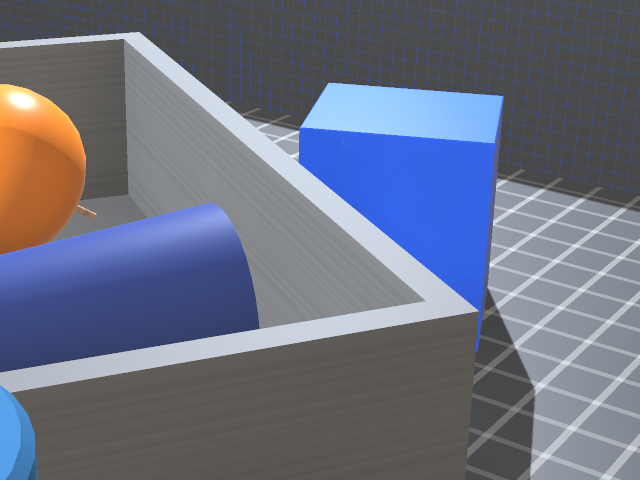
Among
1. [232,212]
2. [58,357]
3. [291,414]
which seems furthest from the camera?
[232,212]

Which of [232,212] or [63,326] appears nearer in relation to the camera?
[63,326]

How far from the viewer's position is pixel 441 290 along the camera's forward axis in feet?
1.116

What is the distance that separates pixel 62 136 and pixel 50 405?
18.5 centimetres

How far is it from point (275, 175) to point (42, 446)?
5.98 inches

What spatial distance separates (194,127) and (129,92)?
9.0 cm

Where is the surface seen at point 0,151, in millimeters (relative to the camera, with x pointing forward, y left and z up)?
(443, 107, 30)

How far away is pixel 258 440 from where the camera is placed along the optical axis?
317 millimetres

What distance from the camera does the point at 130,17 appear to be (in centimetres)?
92.7

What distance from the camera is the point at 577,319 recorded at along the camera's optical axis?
19.61 inches

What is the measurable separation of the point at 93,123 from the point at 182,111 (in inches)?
3.44

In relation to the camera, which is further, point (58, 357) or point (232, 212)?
point (232, 212)

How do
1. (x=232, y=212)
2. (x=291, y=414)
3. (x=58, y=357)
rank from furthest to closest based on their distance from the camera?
(x=232, y=212) → (x=58, y=357) → (x=291, y=414)

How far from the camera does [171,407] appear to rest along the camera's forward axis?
30.3 centimetres

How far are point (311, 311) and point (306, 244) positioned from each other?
2.1 cm

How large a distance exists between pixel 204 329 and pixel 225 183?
99 millimetres

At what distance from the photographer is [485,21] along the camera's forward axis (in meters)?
0.772

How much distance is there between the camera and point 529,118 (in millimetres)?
775

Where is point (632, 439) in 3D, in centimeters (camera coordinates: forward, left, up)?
(41.9, -9.9, -6.3)

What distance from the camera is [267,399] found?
313 mm

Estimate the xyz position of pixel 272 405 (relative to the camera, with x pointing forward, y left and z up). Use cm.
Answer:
(31.5, 1.1, -4.0)

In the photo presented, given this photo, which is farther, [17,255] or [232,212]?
[232,212]

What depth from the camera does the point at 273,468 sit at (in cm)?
32.2
